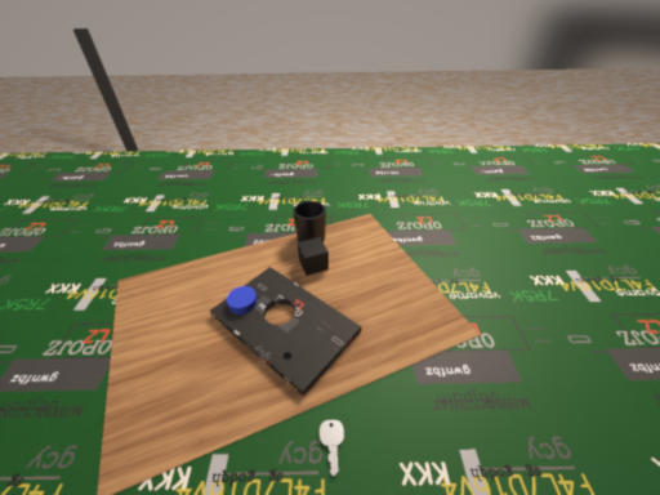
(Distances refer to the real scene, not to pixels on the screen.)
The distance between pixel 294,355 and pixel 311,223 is 183 mm.
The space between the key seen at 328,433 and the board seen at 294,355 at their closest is 31 mm.
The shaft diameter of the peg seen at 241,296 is 33 mm.
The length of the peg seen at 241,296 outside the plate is 12 mm.
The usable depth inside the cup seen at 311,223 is 45 mm.
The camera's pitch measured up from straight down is 49 deg.
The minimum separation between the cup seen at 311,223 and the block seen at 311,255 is 17 mm.
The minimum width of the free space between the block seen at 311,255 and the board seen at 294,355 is 25 mm.
